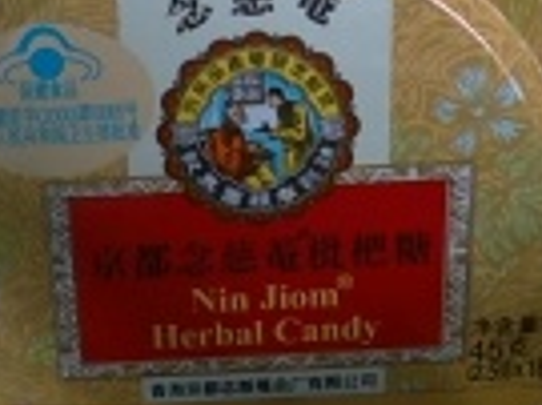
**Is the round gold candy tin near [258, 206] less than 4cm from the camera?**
no

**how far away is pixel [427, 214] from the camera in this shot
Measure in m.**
0.077

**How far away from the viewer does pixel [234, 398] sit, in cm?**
8.1

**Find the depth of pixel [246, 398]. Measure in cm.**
8.1

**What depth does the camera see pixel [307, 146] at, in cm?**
7.4

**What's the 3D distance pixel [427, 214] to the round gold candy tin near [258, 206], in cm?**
1.5

